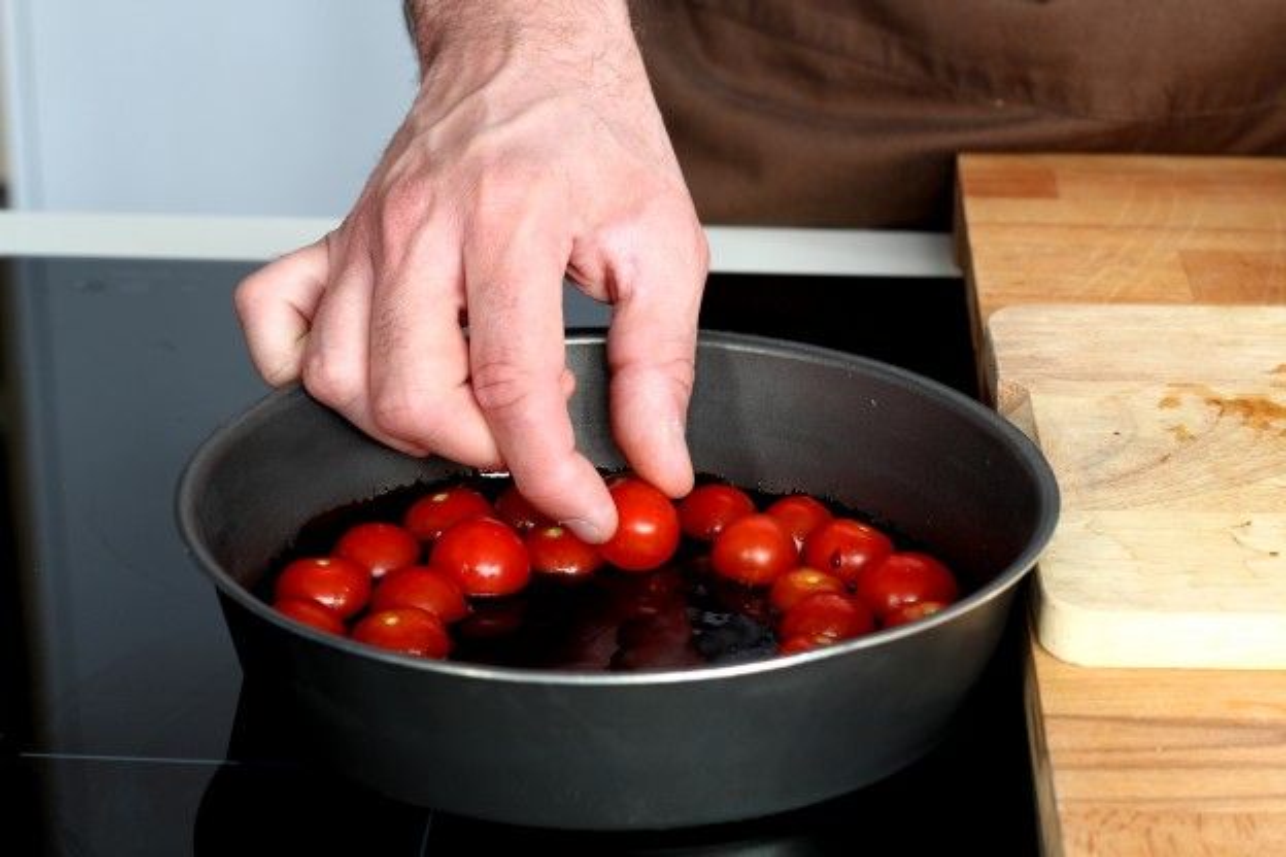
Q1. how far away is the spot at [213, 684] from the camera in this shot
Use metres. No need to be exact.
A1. 0.91 m

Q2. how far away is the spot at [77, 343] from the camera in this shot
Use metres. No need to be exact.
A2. 1.15 m

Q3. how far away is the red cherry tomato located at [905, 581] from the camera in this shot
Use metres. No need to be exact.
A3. 0.90 m

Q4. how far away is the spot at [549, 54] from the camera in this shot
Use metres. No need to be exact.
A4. 0.99 m

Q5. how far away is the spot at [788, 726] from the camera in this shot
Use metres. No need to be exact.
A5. 0.79 m

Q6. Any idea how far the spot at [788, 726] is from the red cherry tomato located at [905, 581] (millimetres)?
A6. 115 mm

